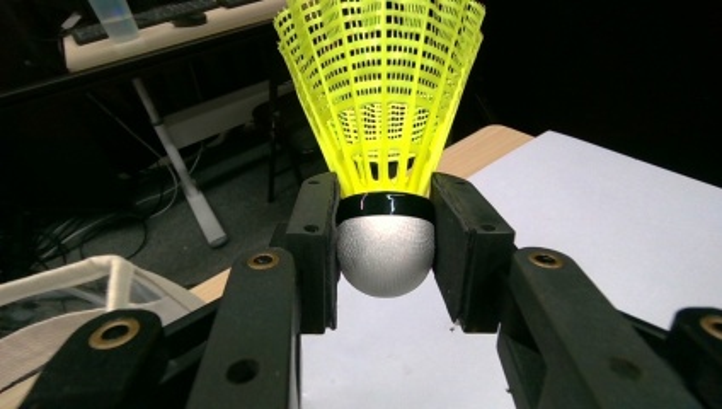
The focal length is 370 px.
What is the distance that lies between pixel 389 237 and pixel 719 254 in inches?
17.50

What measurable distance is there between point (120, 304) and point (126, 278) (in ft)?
0.042

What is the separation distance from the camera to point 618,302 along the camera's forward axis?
1.102ft

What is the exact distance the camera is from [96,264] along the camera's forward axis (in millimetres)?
160

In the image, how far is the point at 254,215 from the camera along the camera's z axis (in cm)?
157.2

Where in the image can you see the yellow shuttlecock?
[385,128]

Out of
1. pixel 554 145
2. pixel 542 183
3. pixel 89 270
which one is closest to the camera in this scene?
pixel 89 270

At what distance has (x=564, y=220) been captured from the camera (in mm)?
422

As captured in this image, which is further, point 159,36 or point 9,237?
point 9,237

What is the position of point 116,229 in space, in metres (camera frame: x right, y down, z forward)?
(-1.066, 0.107, 1.600)

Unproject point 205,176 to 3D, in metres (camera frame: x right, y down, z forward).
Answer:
(-0.777, -0.141, 1.840)

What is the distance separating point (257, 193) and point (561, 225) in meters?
1.451

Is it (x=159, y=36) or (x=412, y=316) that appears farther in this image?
(x=159, y=36)

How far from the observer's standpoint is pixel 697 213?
0.407 metres

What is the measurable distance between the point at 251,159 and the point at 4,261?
1.031 meters

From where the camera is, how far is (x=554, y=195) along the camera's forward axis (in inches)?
18.01

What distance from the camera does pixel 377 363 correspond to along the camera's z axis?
1.046 ft

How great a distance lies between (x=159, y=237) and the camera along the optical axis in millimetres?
1531
